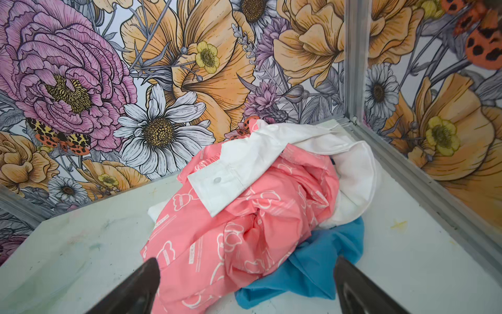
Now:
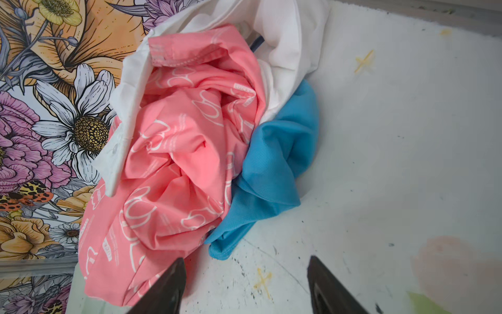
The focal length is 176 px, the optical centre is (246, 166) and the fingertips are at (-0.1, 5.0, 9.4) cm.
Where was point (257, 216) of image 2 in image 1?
[294, 288]
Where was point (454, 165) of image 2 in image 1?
out of view
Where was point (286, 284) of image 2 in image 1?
out of view
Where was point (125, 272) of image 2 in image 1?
[201, 280]
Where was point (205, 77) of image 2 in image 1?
[300, 175]
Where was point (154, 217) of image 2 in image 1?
[235, 249]
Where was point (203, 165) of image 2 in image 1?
[280, 232]
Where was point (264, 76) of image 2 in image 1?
[336, 197]
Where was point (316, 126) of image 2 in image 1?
[360, 250]
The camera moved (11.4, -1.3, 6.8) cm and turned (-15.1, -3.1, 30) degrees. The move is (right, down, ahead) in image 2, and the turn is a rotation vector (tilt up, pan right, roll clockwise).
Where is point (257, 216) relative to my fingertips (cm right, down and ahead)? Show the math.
Match in image 1: (294, 288)
Lens distortion: small
Corrected for the turn = (294, 288) rotated by (15.1, 3.1, -30) degrees = (337, 195)
Disparity in x = 337 − 257 = 80 px
Pixels from centre = 337 − 246 = 91 px
Depth = (focal length × move right − pixels from centre × move ahead) / disparity = (176 × 11.4 − 91 × 6.8) / 80 = (2006.4 − 618.8) / 80 = 1387.6 / 80 = 17.3 cm
Right of the camera ≈ 1.1 cm
Down from the camera ≈ 4.7 cm
From the fingertips = (right, down, depth) − fingertips = (1.1, 4.7, 17.3) − (-0.1, 5.0, 9.4) = (1.2, -0.3, 7.9) cm
Between the fingers? no
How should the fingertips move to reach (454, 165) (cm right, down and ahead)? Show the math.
Match in image 1: out of view, so can't triangulate
Depth by eye ≈ 11.5 cm
Right of the camera = (x − centre x) × depth / focal length = (454 − 246) × 11.5 / 176 = 13.6 cm
Down from the camera = (y − centre y) × depth / focal length = (165 − 166) × 11.5 / 176 = -0.1 cm
From the fingertips = (right, down, depth) − fingertips = (13.6, -0.1, 11.5) − (-0.1, 5.0, 9.4) = (13.7, -5.1, 2.1) cm
Between the fingers? no
